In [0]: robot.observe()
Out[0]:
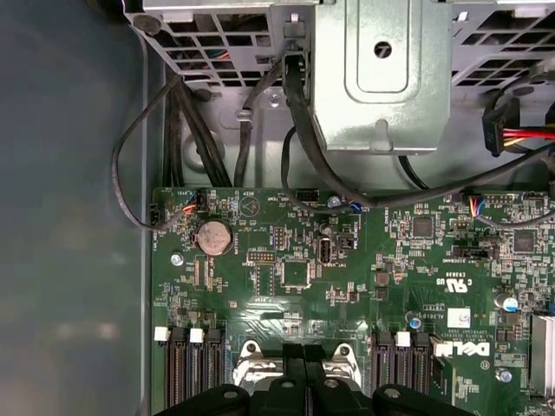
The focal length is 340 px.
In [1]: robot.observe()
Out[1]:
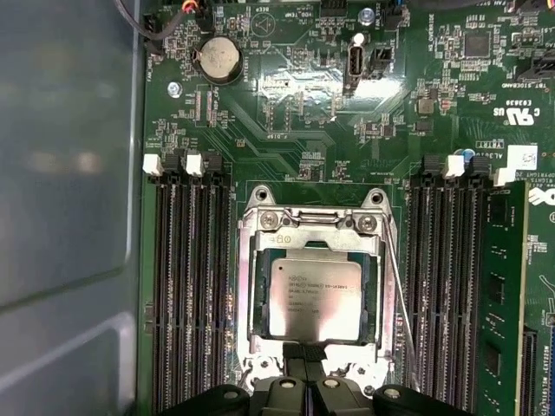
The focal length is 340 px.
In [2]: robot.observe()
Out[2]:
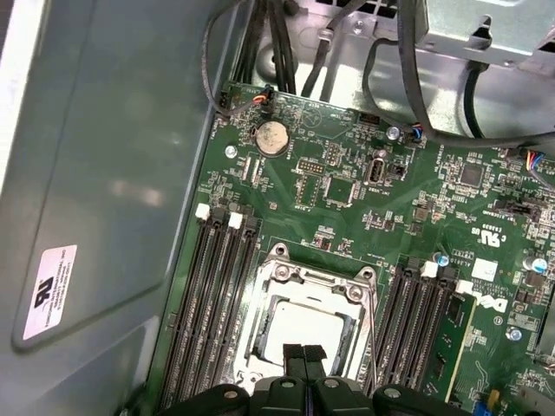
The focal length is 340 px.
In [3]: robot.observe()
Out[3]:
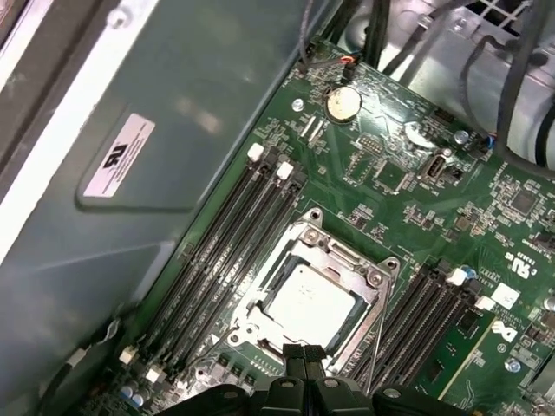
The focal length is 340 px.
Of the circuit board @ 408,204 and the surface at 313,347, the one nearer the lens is the surface at 313,347.
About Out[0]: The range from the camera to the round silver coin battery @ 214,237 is 20.2 cm.
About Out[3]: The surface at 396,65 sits 22.4 cm from the camera.
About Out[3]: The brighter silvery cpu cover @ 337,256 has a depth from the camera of 20.7 cm.
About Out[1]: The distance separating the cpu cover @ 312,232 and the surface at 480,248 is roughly 7.8 cm.
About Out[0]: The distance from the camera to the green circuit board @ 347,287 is 20.4 cm.
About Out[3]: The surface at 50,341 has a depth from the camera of 14.9 cm.
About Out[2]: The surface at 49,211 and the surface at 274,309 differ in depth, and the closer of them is the surface at 49,211.
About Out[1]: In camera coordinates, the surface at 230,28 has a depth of 17.2 cm.
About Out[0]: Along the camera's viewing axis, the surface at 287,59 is 14.6 cm out.
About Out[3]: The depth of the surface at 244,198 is 21.5 cm.
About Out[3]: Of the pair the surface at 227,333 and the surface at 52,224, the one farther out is the surface at 227,333.
